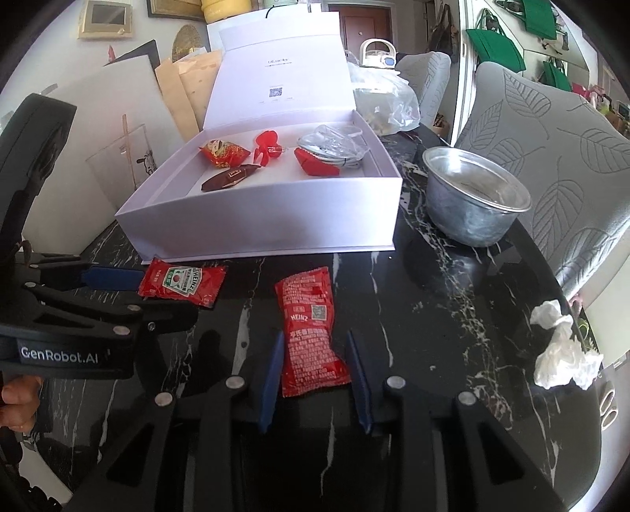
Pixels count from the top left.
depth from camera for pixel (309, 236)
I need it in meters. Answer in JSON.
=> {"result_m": 0.167}
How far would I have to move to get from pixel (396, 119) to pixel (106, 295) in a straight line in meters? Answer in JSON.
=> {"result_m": 0.448}
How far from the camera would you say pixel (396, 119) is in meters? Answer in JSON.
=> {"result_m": 0.313}
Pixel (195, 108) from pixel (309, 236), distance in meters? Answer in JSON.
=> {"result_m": 0.375}
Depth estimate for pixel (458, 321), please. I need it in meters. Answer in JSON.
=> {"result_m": 0.130}
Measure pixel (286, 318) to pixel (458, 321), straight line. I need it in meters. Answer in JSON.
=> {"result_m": 0.106}
